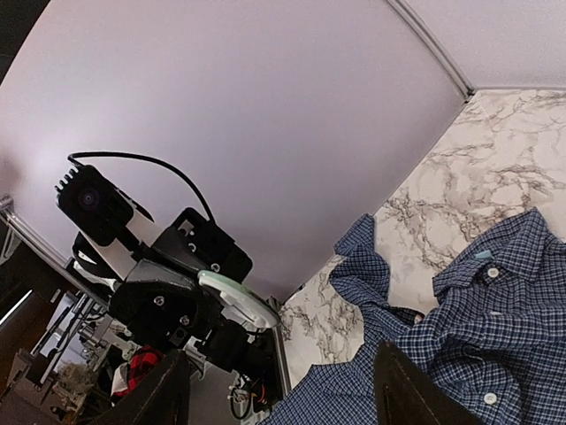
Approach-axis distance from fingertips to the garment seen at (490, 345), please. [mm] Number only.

55

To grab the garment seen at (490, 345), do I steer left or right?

right

